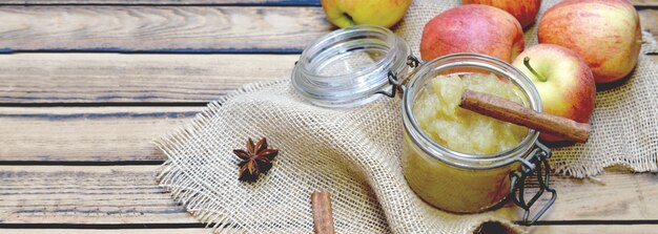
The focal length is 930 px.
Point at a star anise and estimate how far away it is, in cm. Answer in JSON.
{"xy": [254, 160], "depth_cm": 63.1}
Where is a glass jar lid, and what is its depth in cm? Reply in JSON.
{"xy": [349, 66], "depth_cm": 67.7}
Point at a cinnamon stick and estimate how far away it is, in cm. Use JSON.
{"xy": [525, 115], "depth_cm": 55.4}
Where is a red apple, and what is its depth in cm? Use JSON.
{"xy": [472, 33], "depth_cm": 63.9}
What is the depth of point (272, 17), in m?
0.745
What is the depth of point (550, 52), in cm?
62.5
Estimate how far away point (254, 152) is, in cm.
63.6
